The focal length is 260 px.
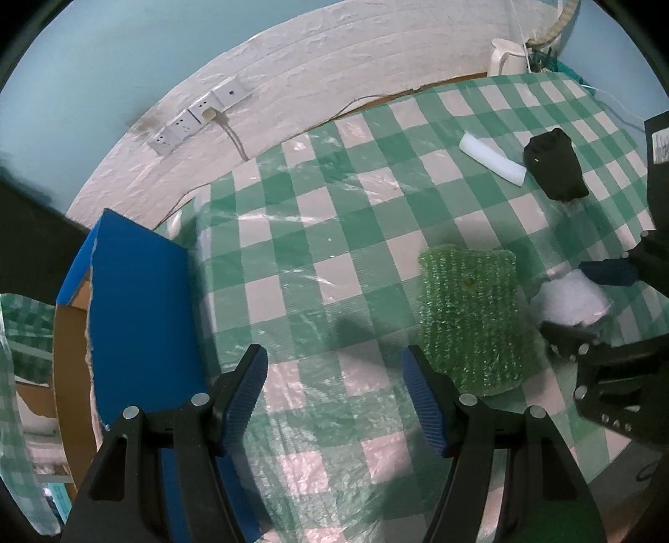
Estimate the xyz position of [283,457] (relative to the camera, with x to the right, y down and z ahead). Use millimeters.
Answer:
(-36, 127, 152)

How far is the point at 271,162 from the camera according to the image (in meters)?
0.234

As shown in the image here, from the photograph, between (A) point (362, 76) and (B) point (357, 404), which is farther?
(A) point (362, 76)

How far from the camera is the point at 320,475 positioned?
144 mm

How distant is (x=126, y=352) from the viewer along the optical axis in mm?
130

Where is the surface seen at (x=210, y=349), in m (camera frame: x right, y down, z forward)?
(-0.103, 0.057, 0.194)

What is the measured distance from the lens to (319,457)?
0.492 ft

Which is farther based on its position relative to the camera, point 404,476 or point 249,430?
point 249,430

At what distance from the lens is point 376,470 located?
0.460 feet

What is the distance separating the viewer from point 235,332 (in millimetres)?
190

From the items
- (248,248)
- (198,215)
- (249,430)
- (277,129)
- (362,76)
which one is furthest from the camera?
(277,129)

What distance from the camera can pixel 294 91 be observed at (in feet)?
1.932

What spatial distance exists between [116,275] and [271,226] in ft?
0.466

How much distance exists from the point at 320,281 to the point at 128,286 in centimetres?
15.8

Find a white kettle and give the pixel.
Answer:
(505,56)

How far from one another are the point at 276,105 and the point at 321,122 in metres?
0.165

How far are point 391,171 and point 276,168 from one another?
11.2 cm

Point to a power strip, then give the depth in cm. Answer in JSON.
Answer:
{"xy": [201, 114], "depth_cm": 54.9}

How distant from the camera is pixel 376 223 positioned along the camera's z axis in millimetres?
202
